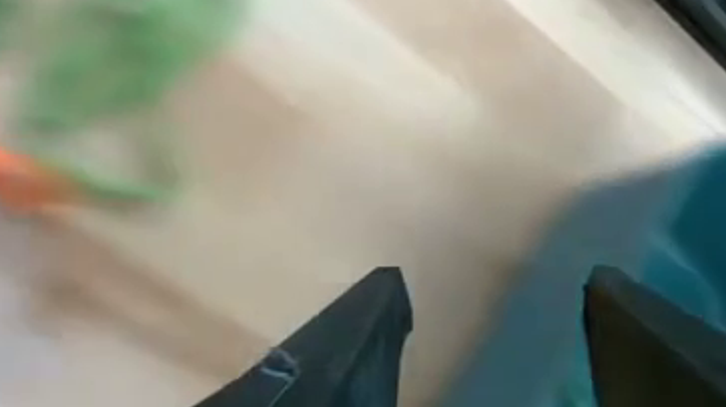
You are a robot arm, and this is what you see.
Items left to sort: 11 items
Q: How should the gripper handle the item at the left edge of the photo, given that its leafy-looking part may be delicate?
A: Grasp the orange part gently.
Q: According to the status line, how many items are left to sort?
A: 11 items
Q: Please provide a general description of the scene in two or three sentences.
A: The photo shows a blurred, close view of a light wood-toned surface, with the dark tips of a gripper visible at the bottom edge. A green and orange item lies at the left, and part of a teal, container-like object occupies the lower right.
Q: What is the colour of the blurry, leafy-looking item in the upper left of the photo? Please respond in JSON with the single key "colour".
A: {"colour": "green"}
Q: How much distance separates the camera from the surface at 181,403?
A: 226 millimeters
